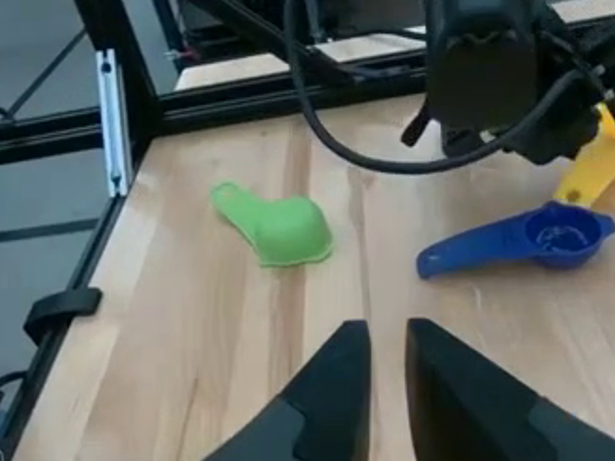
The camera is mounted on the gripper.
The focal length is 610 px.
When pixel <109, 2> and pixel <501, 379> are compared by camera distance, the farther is pixel <109, 2>.
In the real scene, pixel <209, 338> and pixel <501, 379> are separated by 36.3 centimetres, point to point.
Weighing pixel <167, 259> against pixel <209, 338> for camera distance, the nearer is pixel <209, 338>.
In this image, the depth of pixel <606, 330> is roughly 35.9 centimetres.
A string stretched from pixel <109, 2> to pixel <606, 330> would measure 52.4 centimetres.
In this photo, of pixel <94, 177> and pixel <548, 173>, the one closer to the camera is pixel <548, 173>.
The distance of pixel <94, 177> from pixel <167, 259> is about 220.1 centimetres.
